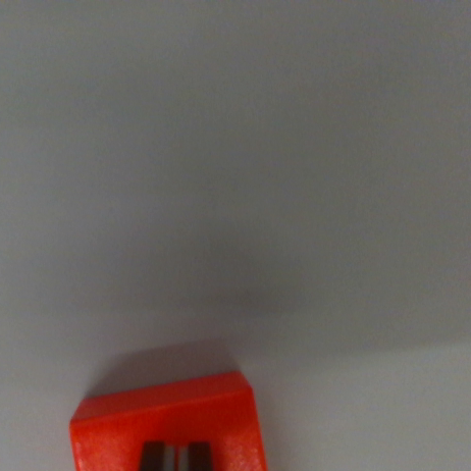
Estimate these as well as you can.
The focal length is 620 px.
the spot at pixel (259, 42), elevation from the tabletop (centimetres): 0.0
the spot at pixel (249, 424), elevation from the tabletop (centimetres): 1.9
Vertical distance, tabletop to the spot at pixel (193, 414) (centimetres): 1.9
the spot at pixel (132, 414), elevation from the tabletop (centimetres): 1.9
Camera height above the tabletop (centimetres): 16.5
